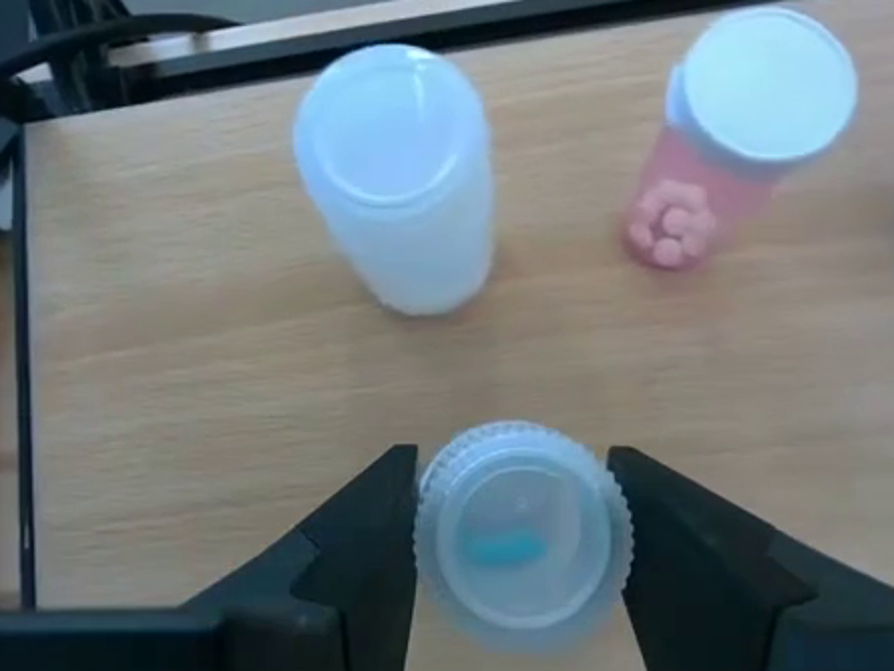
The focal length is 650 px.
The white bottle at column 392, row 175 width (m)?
0.032 metres
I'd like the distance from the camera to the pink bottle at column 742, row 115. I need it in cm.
9.8 centimetres
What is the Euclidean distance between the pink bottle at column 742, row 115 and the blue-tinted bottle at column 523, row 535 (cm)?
7.1 centimetres
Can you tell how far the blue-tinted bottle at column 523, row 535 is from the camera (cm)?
9.1 centimetres
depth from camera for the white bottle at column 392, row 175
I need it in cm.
10.3 centimetres
